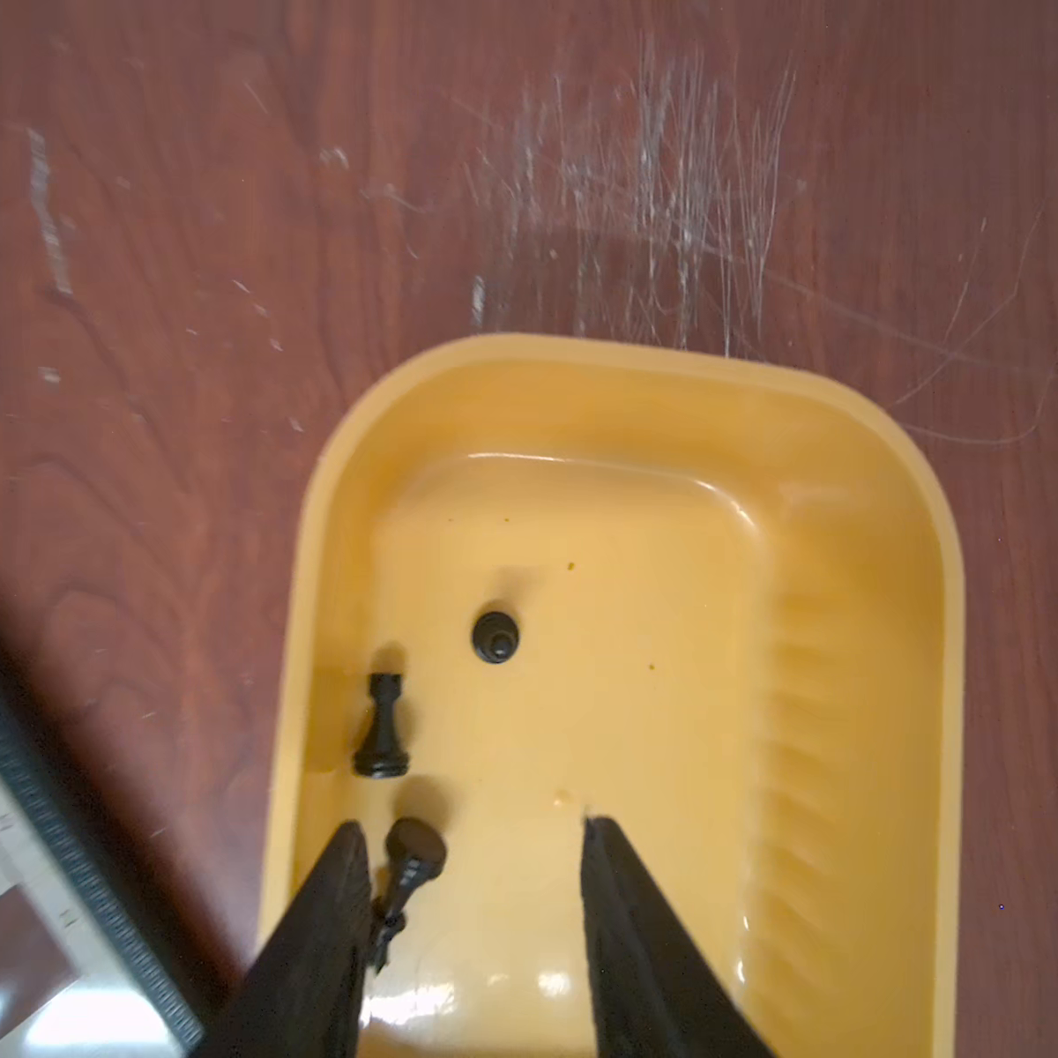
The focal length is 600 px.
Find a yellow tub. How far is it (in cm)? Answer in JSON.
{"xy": [855, 642], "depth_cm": 17.8}
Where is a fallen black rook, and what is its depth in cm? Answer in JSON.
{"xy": [383, 728], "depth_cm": 18.6}
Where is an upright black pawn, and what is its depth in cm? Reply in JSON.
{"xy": [495, 636], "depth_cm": 19.6}
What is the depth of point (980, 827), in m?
0.219
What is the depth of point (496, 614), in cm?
19.8
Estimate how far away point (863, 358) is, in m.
0.226
